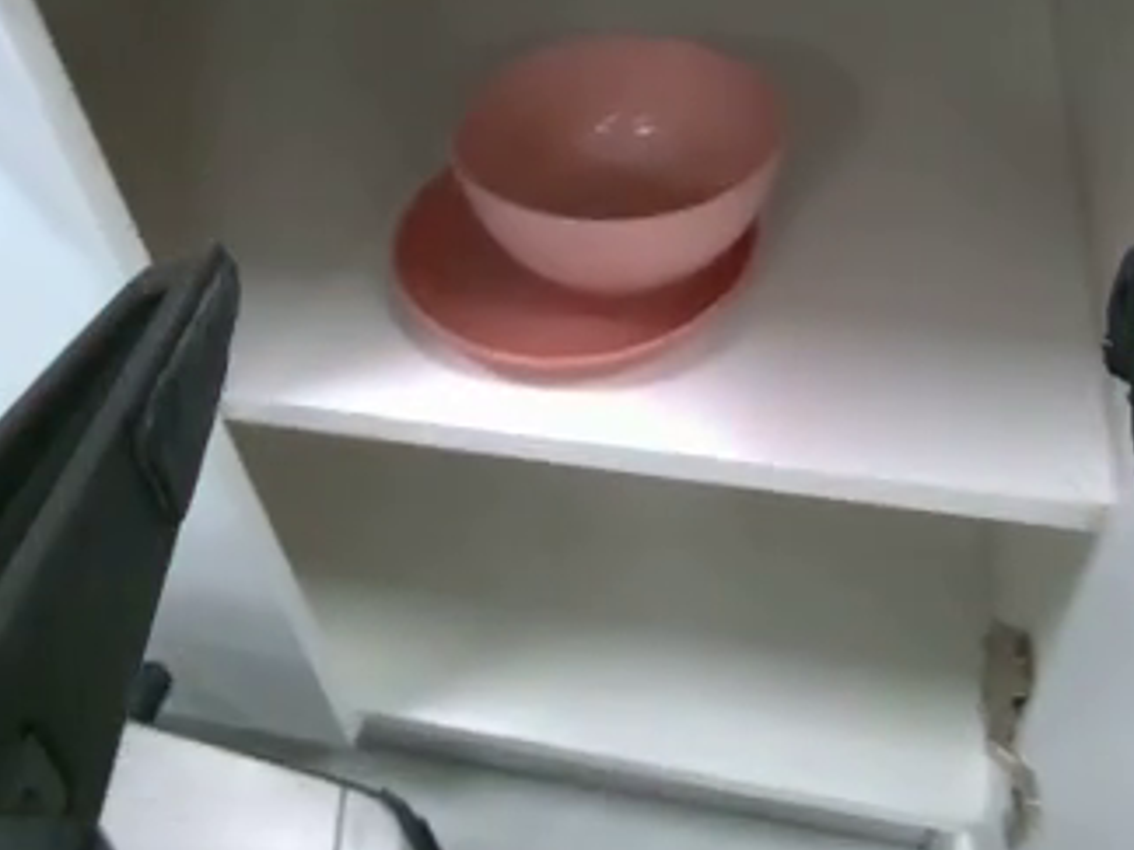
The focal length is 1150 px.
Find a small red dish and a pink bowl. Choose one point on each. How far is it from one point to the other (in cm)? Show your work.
Small red dish: pixel (530, 327), depth ≈ 48.1 cm
Pink bowl: pixel (617, 148), depth ≈ 53.8 cm
Difference in the image plane ≈ 9.1 cm
Depth difference = 53.8 - 48.1 = 5.7 cm
Straight-line distance = √(difference in the image plane² + depth difference²) = √(9.1² + 5.7²) = 10.7 cm
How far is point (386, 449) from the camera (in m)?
0.791
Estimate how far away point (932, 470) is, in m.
0.438
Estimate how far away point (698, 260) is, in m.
0.464
